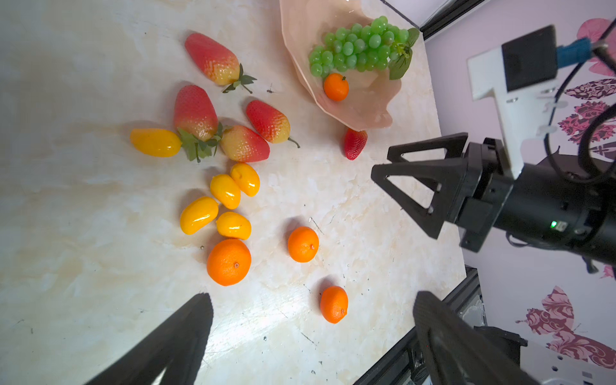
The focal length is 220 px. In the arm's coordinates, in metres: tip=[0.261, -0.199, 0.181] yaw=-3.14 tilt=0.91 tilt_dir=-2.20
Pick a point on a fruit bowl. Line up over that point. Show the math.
Fruit bowl: at (311, 18)
Where the gripper would land: (221, 269)
Error right in the image ≈ 0.111 m
Error up in the image ≈ 0.351 m
Image right, in the arm's axes = (cos(yaw), sin(yaw)) = (cos(-3.14), sin(-3.14)) = (-1.000, -0.002)
Image up, in the arm's axes = (-sin(yaw), cos(yaw)) = (0.002, -1.000)
Move = error right · image right + error up · image up = 0.111 · (-1.000, -0.002) + 0.351 · (0.002, -1.000) = (-0.110, -0.351) m
Goal = tip + move = (0.261, -0.199) + (-0.110, -0.351) = (0.151, -0.550) m
Length of the move = √((-0.110)² + (-0.351)²) = 0.368 m
Lined up before moving (within 0.02 m)? 0.368 ≥ 0.02, so no
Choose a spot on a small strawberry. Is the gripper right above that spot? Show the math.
Small strawberry: at (244, 146)
Where the gripper would land: (221, 269)
Error right in the image ≈ 0.014 m
Error up in the image ≈ 0.119 m
Image right, in the arm's axes = (cos(yaw), sin(yaw)) = (cos(-3.14), sin(-3.14)) = (-1.000, -0.002)
Image up, in the arm's axes = (-sin(yaw), cos(yaw)) = (0.002, -1.000)
Move = error right · image right + error up · image up = 0.014 · (-1.000, -0.002) + 0.119 · (0.002, -1.000) = (-0.014, -0.119) m
Goal = tip + move = (0.261, -0.199) + (-0.014, -0.119) = (0.247, -0.318) m
Length of the move = √((-0.014)² + (-0.119)²) = 0.120 m
Lined up (within 0.02 m)? 0.120 ≥ 0.02, so no
